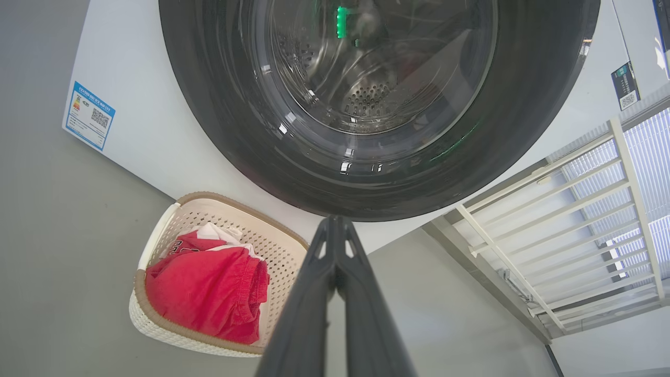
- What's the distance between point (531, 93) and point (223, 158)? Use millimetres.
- Approx. 462 millimeters.
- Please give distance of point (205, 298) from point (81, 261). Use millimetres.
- Approx. 177 millimeters.
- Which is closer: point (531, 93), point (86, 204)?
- Point (531, 93).
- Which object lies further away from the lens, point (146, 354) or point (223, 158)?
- Point (223, 158).
